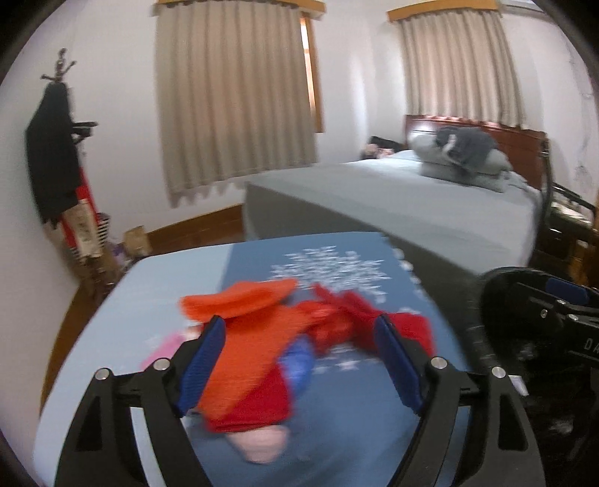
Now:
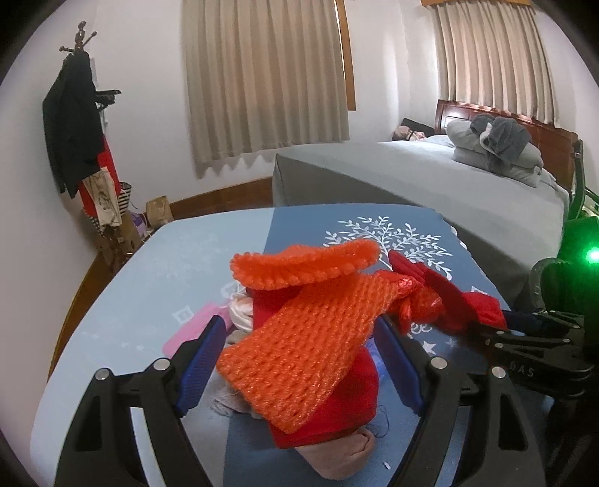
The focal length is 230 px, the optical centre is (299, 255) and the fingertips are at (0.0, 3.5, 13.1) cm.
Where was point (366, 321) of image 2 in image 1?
[279, 344]
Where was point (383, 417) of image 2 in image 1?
[301, 418]
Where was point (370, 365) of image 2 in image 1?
[281, 377]
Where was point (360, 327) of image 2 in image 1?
[274, 349]
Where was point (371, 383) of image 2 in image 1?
[281, 389]
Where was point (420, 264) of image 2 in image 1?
[350, 291]
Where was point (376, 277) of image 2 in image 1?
[293, 309]
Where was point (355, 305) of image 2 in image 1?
[272, 332]
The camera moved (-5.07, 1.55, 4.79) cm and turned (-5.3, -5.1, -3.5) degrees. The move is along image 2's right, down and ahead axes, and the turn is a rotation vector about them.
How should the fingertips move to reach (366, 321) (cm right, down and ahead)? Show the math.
Same point in image 1: (279, 344)
Lens distortion: too large to triangulate
Estimated depth ≈ 13.8 cm
Right of the camera ≈ 4.3 cm
Down from the camera ≈ 4.2 cm
Offset = (right, down, depth) − fingertips = (4.3, 4.2, 13.8) − (0.0, 3.5, 13.1) = (4.3, 0.7, 0.7) cm
Is that point where the fingertips would close? maybe
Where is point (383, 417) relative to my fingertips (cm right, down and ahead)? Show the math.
Same point in image 1: (301, 418)
Lens distortion: too large to triangulate
Estimated depth ≈ 12.8 cm
Right of the camera ≈ 6.1 cm
Down from the camera ≈ 11.7 cm
Offset = (right, down, depth) − fingertips = (6.1, 11.7, 12.8) − (0.0, 3.5, 13.1) = (6.1, 8.2, -0.3) cm
Is that point where the fingertips would close? no
